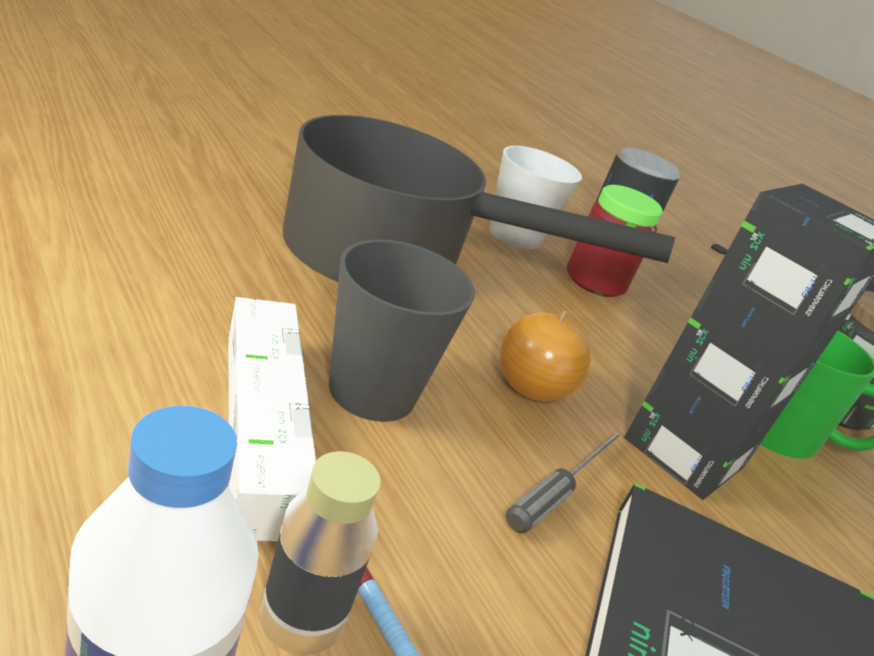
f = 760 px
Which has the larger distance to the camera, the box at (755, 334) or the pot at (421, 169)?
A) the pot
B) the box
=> A
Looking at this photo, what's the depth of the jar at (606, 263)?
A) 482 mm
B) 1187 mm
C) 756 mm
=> C
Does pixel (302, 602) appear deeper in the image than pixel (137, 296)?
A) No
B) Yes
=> A
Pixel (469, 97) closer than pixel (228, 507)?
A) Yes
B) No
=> B
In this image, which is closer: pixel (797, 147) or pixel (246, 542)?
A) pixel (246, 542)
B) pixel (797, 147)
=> A
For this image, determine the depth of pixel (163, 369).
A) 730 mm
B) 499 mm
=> B
